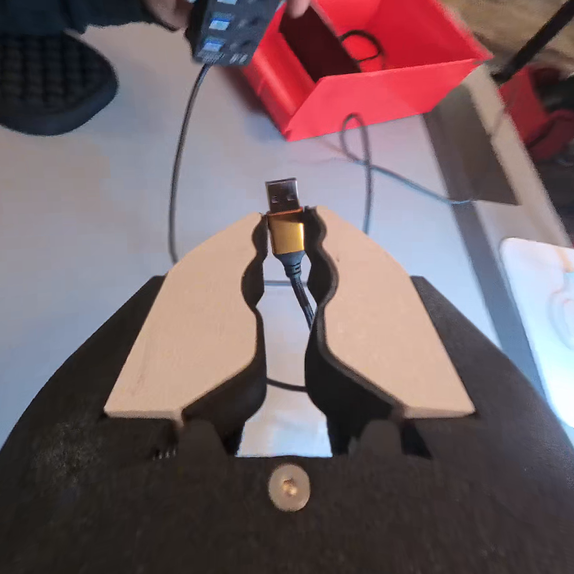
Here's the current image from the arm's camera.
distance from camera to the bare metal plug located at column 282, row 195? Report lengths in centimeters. 13.2 centimeters
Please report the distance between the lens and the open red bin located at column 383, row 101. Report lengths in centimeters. 40.3 centimeters
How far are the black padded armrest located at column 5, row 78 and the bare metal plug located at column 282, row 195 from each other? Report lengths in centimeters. 34.1 centimeters
